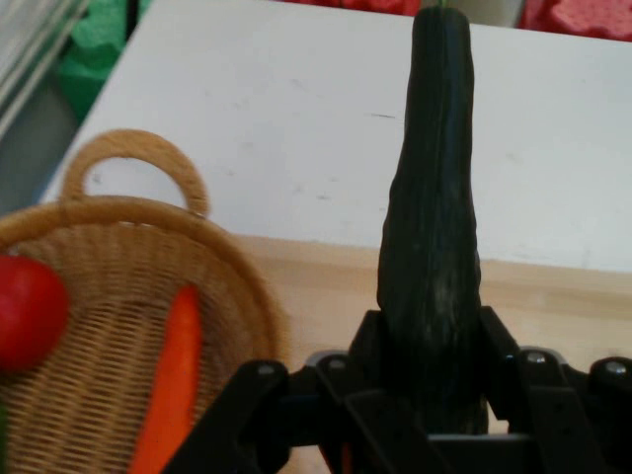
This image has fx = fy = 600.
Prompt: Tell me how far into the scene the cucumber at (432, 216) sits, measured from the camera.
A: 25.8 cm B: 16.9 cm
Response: B

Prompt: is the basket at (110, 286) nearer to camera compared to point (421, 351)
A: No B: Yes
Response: A

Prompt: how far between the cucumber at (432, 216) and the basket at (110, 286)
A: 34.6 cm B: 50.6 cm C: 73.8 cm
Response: A

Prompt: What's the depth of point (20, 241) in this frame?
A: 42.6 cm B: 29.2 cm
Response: A

